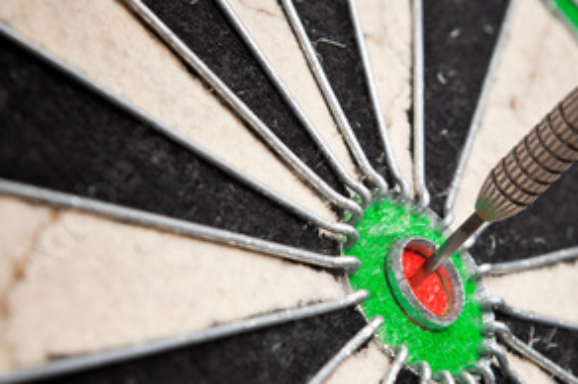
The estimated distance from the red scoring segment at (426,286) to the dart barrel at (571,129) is 4 cm.
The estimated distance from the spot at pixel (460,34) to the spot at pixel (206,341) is 9 cm.
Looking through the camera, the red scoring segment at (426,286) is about 18 cm away.
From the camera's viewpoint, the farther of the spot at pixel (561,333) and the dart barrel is the spot at pixel (561,333).
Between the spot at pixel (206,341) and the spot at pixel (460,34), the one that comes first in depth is the spot at pixel (206,341).
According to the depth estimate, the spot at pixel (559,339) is 19 cm from the camera.
